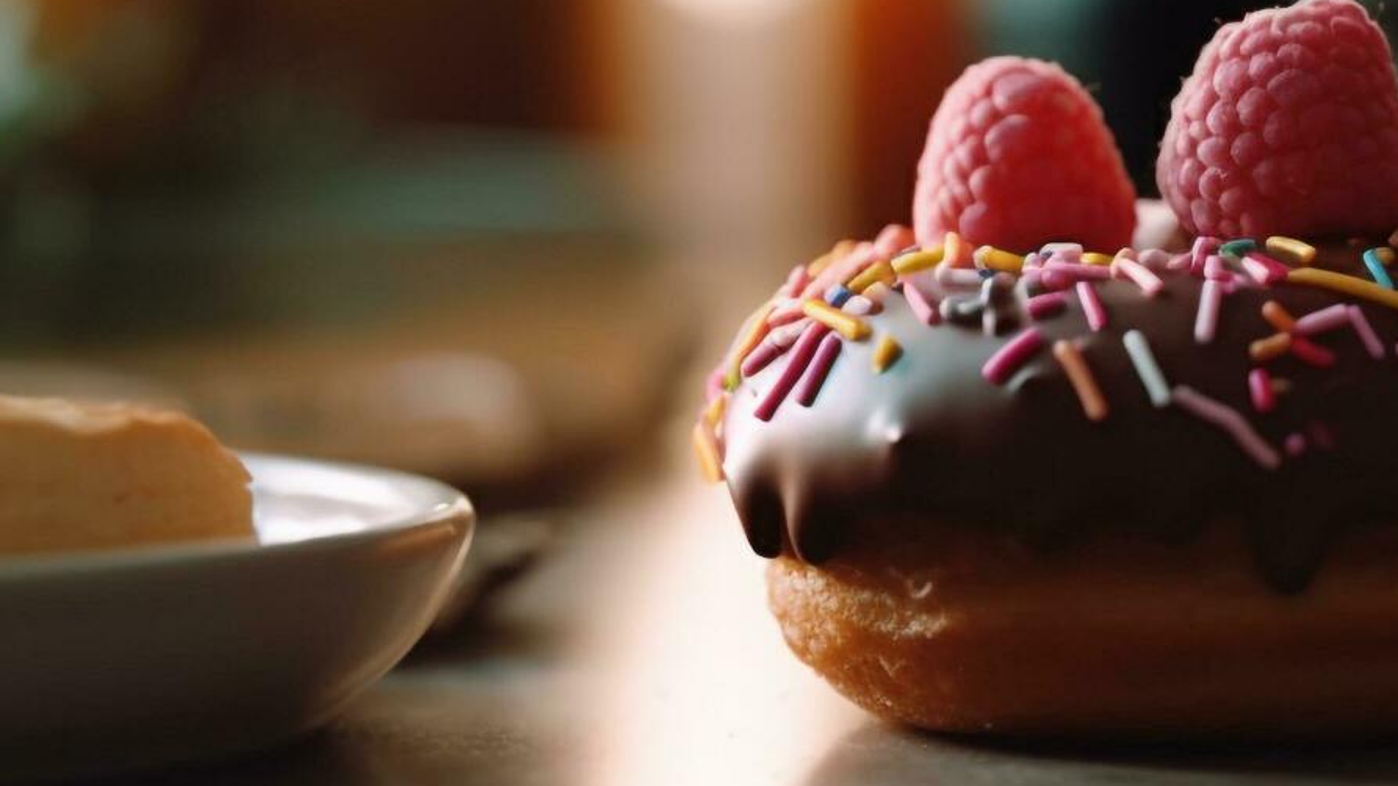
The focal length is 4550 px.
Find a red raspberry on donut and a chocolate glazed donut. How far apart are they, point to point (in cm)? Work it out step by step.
Red raspberry on donut: at (1292, 130), depth ≈ 34.0 cm
Chocolate glazed donut: at (1257, 412), depth ≈ 32.8 cm
Gap in the image plane ≈ 2.1 cm
Depth gap = 34.0 - 32.8 = 1.2 cm
Total distance = √(gap in the image plane² + depth gap²) = √(2.1² + 1.2²) = 2.4 cm
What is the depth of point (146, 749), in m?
0.328
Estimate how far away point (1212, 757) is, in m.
0.337
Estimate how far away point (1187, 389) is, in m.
0.328
